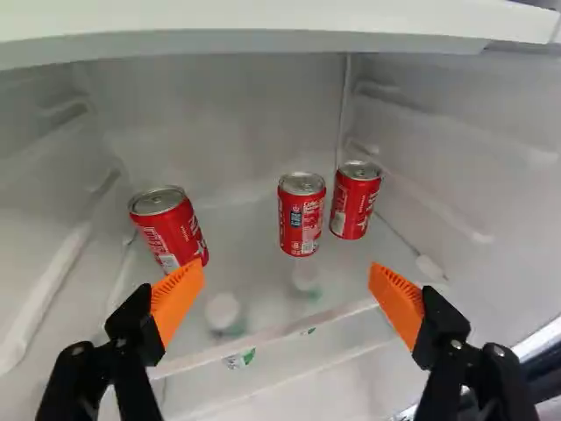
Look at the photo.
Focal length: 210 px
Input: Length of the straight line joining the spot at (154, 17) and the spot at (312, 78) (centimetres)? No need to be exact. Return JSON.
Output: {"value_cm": 32}
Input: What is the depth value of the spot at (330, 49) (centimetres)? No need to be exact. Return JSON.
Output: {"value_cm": 10}
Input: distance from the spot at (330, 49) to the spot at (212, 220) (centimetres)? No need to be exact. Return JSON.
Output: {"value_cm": 32}
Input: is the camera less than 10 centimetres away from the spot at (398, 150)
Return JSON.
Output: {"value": false}
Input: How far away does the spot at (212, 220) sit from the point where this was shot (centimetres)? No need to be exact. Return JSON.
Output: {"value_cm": 37}
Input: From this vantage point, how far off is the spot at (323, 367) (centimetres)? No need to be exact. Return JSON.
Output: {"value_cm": 33}
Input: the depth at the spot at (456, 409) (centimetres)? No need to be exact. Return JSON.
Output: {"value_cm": 8}
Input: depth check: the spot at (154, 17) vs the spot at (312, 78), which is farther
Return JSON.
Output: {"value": "spot at (312, 78)"}
